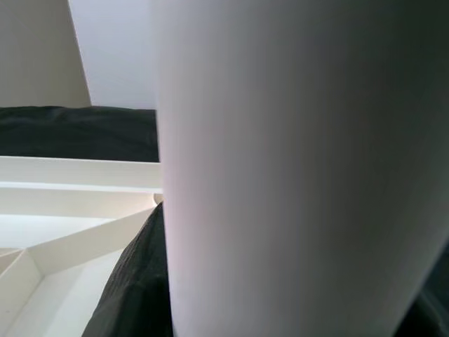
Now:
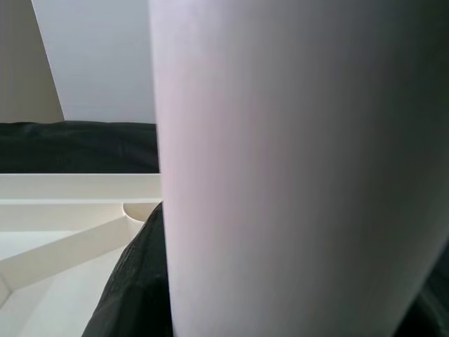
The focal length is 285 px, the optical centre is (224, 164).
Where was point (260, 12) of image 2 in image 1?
out of view
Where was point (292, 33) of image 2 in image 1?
out of view
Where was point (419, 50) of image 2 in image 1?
out of view
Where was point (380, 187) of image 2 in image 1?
out of view
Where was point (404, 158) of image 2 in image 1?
out of view
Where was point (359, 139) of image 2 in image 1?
out of view
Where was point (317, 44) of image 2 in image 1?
out of view
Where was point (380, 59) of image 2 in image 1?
out of view
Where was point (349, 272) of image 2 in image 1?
out of view
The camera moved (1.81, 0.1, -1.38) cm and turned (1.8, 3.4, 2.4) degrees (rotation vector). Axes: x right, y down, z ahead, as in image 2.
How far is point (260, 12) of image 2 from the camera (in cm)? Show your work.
Same point in image 1: out of view, so can't triangulate
Depth by eye ~ 4.1 cm
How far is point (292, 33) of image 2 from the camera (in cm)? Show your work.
Same point in image 1: out of view, so can't triangulate
Depth by eye ~ 4.1 cm
